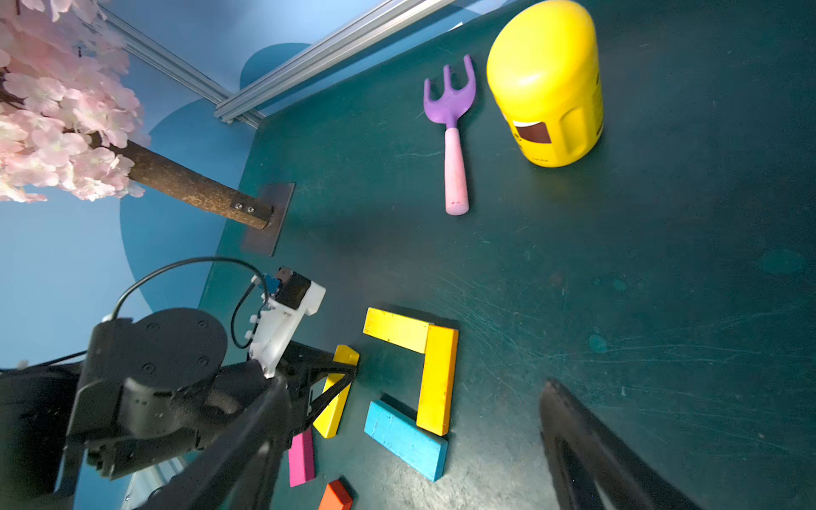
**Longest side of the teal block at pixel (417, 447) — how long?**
That's around 92 millimetres.

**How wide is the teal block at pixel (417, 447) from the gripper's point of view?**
Somewhere near 34 millimetres.

